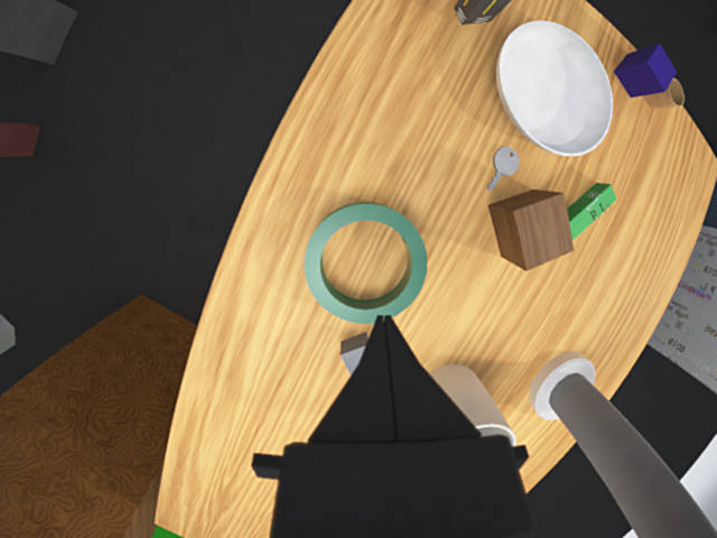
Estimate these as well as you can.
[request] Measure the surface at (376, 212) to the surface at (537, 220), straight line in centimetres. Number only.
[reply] 13.0
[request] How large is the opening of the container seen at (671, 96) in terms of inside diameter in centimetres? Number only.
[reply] 3.1
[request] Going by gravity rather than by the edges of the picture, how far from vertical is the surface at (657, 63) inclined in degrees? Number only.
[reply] 89
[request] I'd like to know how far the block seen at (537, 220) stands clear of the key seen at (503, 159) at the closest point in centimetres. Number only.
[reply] 1.3
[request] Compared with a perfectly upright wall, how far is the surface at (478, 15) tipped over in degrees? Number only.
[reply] 0
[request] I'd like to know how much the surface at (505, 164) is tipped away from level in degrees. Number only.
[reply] 0
